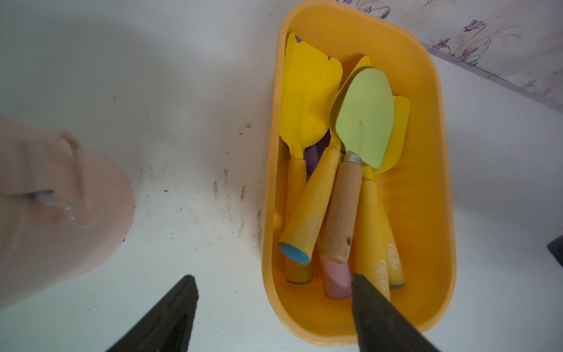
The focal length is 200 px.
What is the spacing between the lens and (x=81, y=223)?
0.093 m

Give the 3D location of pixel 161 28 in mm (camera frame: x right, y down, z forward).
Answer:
(-114, -133, 193)

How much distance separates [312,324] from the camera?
13.3cm

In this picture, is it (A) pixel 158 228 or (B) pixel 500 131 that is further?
(B) pixel 500 131

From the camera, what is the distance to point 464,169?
28.1 cm

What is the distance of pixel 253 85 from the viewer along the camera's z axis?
21.0 cm

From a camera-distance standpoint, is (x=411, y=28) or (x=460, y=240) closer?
(x=460, y=240)

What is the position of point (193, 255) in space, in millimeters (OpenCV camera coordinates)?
(-72, 65, 169)

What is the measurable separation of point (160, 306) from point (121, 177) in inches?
5.06

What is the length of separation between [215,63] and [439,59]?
336mm

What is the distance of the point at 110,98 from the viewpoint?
0.171 m

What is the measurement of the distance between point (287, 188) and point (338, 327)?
0.346ft

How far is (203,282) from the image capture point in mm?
168

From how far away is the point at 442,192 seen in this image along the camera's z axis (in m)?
0.178

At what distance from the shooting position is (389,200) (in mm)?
221

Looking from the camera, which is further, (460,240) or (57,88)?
(460,240)

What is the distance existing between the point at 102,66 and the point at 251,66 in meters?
0.134
